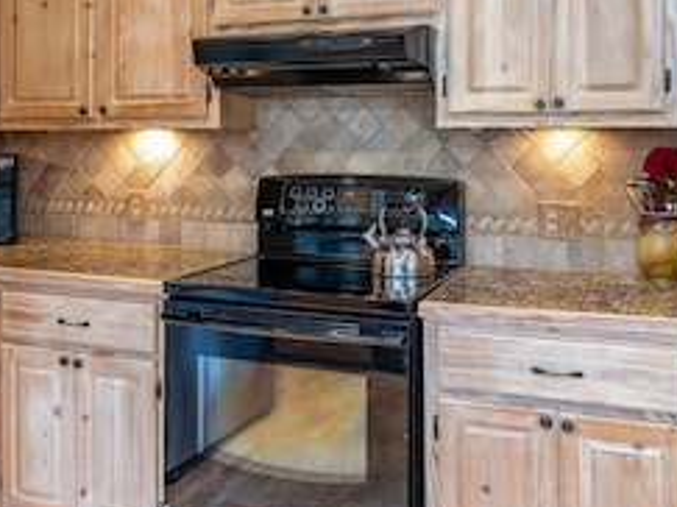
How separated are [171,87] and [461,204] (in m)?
1.15

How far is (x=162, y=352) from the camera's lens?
2.58 m

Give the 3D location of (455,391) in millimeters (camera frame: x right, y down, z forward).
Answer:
(329, 373, 2217)

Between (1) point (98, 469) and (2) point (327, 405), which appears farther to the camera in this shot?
(1) point (98, 469)

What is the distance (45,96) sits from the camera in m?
3.08

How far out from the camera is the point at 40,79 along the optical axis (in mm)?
3081

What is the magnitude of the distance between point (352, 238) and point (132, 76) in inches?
41.0

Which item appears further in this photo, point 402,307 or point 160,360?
point 160,360

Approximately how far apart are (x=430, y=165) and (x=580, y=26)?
29.9 inches

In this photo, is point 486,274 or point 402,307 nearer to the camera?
point 402,307

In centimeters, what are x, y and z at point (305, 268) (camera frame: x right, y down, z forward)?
(-12, 4, 277)

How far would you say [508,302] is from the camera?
217cm

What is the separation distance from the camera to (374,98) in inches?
113

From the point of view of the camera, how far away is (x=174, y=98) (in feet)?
9.37

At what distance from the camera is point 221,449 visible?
2.50 m

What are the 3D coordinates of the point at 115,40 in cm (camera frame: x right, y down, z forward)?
(-86, -83, 293)

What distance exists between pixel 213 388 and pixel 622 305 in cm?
126

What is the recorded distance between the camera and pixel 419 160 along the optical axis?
283 centimetres

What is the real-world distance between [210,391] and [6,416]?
2.88 feet

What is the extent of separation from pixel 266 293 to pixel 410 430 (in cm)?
57

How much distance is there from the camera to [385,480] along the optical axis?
2.26m
